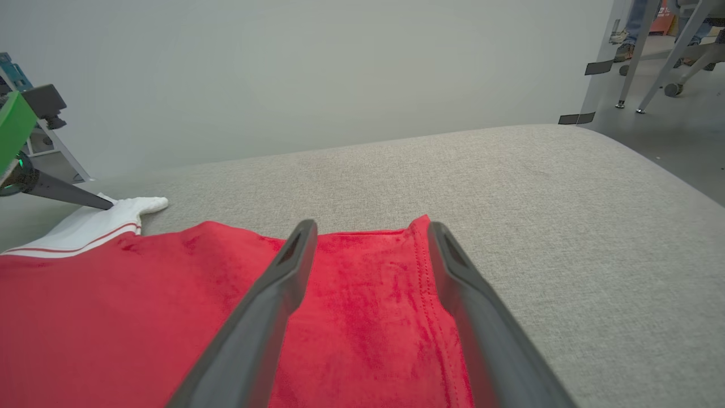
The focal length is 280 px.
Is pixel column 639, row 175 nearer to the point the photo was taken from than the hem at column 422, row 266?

No.

